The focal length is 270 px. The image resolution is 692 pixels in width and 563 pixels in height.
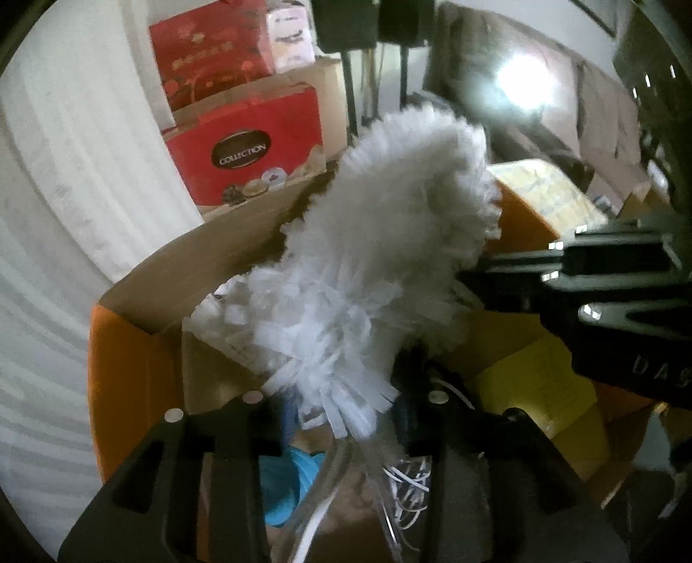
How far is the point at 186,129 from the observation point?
1.154 ft

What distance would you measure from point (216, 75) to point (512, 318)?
1.860 ft

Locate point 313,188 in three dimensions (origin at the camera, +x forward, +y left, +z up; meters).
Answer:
(0.169, 0.020, 0.060)

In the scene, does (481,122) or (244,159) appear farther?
(481,122)

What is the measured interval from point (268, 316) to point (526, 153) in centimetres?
74.6

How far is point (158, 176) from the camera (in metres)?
0.280

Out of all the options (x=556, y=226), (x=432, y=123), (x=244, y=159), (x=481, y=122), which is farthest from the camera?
(x=481, y=122)

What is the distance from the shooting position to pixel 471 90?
0.646 metres

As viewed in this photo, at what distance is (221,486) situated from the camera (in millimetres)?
41

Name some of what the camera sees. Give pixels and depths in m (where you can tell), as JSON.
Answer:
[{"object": "blue funnel", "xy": [281, 484], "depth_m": 0.110}, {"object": "yellow packet", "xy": [540, 389], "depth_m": 0.093}, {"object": "open orange cardboard box", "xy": [129, 368], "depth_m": 0.137}, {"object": "white cable", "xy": [408, 479]}, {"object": "fluffy white duster", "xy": [371, 269], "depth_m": 0.102}]

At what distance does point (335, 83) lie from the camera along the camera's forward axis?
47.0 centimetres

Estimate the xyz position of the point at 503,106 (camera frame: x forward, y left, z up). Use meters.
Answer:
(0.544, -0.458, 0.497)

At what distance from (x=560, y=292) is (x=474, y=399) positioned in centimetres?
7.9

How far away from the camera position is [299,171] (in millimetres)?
521

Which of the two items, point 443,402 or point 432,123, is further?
point 432,123

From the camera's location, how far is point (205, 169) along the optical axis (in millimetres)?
421

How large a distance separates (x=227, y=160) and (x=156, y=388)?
0.418 m

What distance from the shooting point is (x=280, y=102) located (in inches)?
15.13
